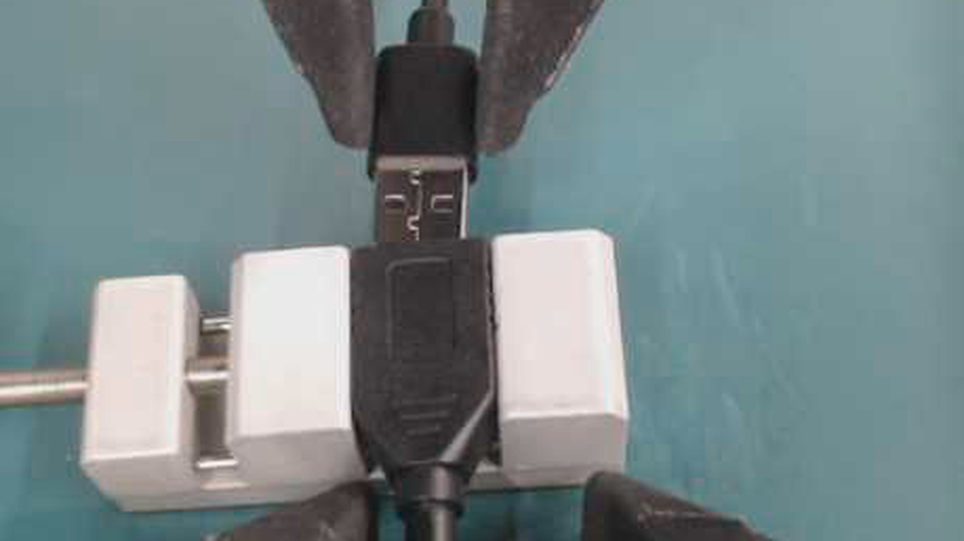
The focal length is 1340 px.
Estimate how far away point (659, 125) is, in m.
0.180
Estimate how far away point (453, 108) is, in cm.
15.2
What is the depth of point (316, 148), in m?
0.184
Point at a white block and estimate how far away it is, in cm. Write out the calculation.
Position in the image: (554, 281)
Edges: (556, 231), (566, 479)
Size in pixels = √((566 − 556)² + (479 − 231)²) = 248 px
True size ≈ 2.8 cm
Depth = focal length × true size / size in pixels = 1340 × 2.8 / 248 = 15.1 cm
